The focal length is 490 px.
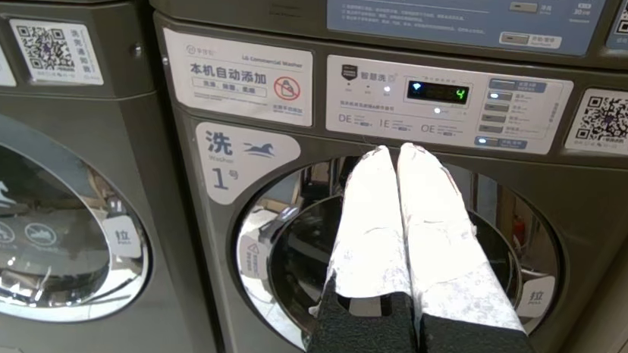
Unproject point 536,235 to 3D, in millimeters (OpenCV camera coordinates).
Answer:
(326, 87, 703)

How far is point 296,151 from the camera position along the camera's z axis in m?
0.674

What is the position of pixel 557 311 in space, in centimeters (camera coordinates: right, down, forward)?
(41.0, 22.8, 80.5)

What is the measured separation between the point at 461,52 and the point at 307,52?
173mm

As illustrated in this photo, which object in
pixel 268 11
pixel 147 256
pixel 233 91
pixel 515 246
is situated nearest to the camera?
pixel 268 11

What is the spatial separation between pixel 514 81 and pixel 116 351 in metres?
1.040

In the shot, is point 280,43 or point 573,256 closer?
point 280,43

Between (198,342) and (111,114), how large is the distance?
60.1 cm

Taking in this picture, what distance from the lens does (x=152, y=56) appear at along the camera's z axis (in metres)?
0.698

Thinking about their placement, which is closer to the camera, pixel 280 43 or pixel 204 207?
pixel 280 43

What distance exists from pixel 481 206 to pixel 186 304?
640mm

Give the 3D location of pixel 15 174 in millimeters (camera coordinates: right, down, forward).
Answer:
(-483, -3, 848)

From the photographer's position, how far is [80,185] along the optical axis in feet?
2.733

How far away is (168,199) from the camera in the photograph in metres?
0.855

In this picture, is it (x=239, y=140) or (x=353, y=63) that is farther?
(x=239, y=140)

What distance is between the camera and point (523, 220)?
0.687 metres

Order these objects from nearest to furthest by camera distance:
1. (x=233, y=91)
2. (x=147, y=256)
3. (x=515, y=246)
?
(x=233, y=91), (x=515, y=246), (x=147, y=256)

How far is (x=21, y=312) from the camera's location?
3.507ft

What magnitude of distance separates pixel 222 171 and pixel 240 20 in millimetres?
239

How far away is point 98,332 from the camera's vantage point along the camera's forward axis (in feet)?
3.640

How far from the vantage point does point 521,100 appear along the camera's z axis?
21.88 inches

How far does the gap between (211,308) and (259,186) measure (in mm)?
458

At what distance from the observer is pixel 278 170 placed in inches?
27.80
